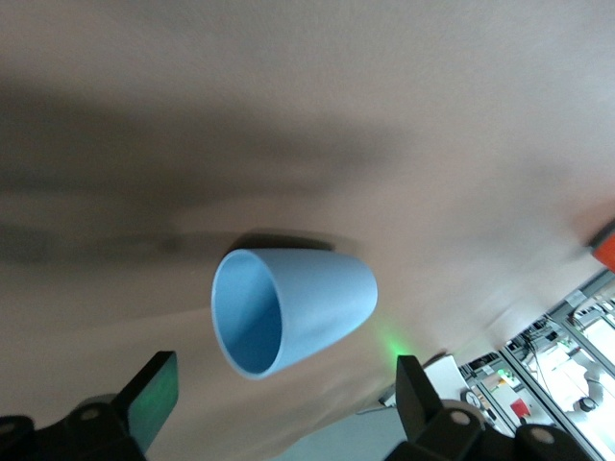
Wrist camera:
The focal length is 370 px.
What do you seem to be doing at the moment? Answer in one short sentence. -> I seem to be reaching for an object on the surface to grasp it.
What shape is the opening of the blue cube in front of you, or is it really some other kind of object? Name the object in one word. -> Cup
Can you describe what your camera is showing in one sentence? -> A light-blue cup lies on a pale surface in front of two dark gripper fingers, with part of an orange-red object at the right edge and a cluttered, bright background in the lower right corner.
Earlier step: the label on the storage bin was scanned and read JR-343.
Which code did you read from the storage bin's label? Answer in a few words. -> The code was JR-343.
Work out how far the spot at (298, 190) is from the camera's viewpoint. Give it in cm. -> 23.1
is the cup seen at (293, 311) closer than 8 cm to the camera -> no
